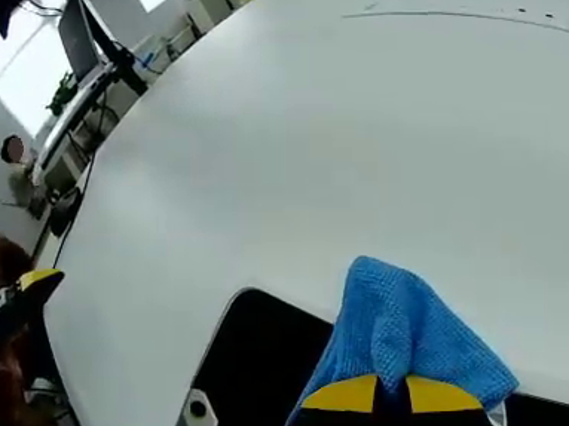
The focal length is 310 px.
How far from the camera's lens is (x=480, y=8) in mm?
263

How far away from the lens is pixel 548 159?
13.6 cm

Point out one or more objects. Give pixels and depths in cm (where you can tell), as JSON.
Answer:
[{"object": "mirror", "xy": [253, 359]}, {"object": "cloth", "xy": [394, 331], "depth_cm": 10.7}]

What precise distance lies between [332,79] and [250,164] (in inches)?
4.44

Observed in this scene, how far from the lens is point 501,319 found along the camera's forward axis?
0.11 metres

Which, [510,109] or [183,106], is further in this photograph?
[183,106]

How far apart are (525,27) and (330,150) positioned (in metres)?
0.26

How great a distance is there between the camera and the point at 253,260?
200 millimetres

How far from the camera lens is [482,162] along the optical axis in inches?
6.22

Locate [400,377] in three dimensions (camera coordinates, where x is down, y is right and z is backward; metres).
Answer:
(0.060, 0.039, -0.096)

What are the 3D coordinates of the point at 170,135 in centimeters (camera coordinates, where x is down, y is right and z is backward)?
(-9.9, -15.3, -38.1)

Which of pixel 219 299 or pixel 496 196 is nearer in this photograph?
pixel 496 196

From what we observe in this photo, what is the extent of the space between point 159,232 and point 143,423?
6.41 inches

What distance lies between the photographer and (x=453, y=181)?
0.528 feet

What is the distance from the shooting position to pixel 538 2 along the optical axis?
233mm

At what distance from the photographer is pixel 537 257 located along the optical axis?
4.51 inches

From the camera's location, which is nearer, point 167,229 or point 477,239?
point 477,239

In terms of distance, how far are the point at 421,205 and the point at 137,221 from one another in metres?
0.28
